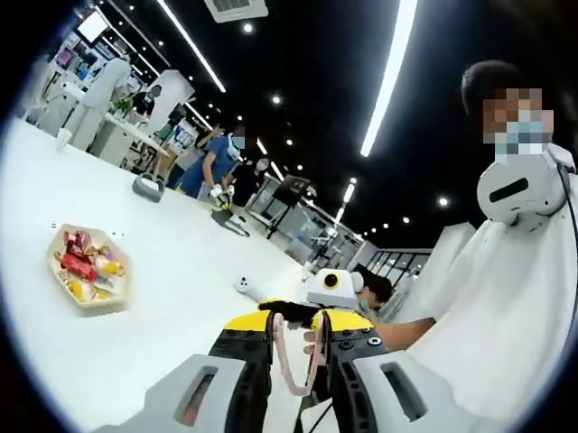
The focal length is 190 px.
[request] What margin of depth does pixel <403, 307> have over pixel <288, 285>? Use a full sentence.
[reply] Compared with pixel <288, 285>, pixel <403, 307> is farther from the lens by 140 cm.
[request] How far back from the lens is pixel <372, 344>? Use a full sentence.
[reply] Relative to the camera, pixel <372, 344> sits at a depth of 6 cm.
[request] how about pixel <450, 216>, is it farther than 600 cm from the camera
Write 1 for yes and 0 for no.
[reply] 0
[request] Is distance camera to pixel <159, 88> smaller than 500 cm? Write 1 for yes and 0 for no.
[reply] 1
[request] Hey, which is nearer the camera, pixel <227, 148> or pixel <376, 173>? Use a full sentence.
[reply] Measured from the camera, the closer of pixel <227, 148> and pixel <376, 173> is pixel <227, 148>.
